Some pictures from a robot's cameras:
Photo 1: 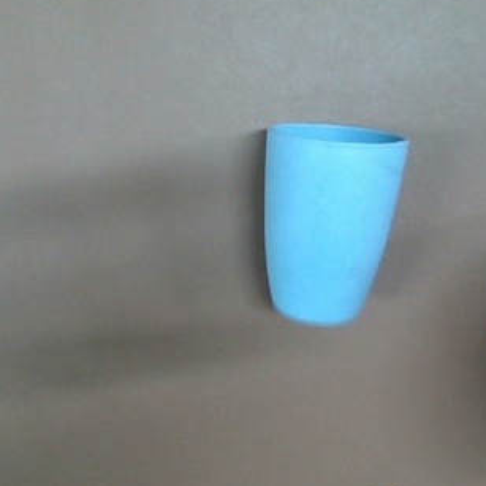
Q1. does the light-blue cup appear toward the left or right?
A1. Right.

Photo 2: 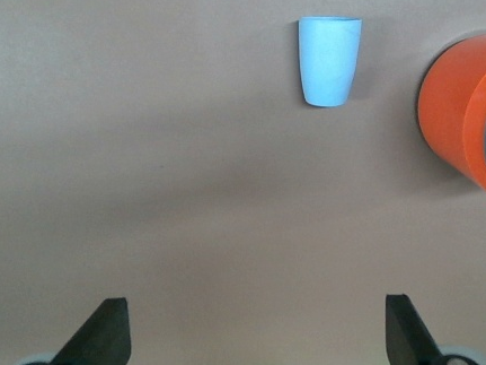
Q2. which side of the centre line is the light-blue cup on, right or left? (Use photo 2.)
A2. Right.

